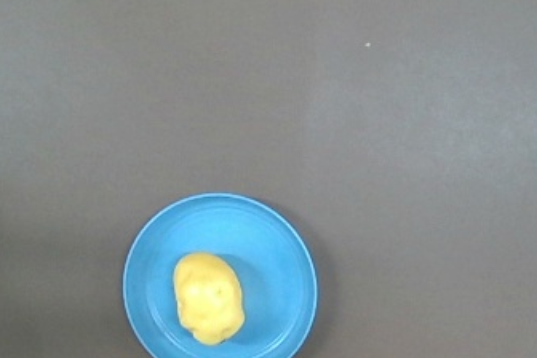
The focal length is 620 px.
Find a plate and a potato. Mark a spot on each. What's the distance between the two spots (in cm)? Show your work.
Plate: pixel (282, 291), depth ≈ 63.6 cm
Potato: pixel (210, 294), depth ≈ 59.4 cm
Gap in the image plane ≈ 6.5 cm
Depth gap = 63.6 - 59.4 = 4.2 cm
Straight-line distance = sqrt(gap in the image plane^2 + depth gap^2) = sqrt(6.5^2 + 4.2^2) = 7.7 cm
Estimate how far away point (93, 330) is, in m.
0.659
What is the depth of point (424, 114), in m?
0.615
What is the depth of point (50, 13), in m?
0.613
